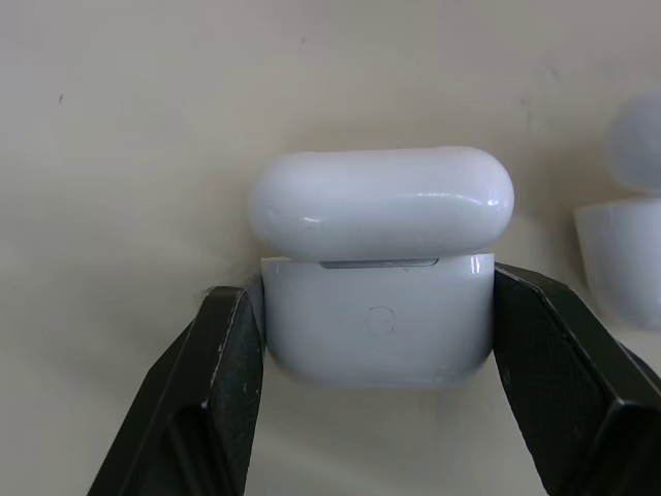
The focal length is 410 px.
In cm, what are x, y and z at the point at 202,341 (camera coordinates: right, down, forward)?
(-2.1, 1.5, 6.8)

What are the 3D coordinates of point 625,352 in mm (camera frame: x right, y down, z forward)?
(45, 16, 61)

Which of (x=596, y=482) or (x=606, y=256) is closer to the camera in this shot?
(x=596, y=482)

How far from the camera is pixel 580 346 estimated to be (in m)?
0.062

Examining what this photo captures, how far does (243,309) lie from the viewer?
7.8 cm

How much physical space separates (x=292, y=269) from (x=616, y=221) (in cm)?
6.8

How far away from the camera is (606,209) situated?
8.4cm

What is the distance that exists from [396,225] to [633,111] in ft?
0.181

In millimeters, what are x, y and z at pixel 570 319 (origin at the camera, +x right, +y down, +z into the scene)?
(40, 11, 66)

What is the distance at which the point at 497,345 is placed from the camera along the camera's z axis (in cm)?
8.7

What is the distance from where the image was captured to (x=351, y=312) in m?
0.084

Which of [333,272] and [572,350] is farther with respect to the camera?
[333,272]

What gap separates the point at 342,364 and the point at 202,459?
3.3 cm

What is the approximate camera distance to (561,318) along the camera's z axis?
66 millimetres

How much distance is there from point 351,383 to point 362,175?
44mm

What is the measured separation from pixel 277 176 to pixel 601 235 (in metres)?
0.069

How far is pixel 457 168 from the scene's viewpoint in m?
0.074

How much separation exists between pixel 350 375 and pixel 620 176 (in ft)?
0.237

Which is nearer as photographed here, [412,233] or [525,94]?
[412,233]

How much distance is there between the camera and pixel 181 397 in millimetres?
60

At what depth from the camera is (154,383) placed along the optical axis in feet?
0.208
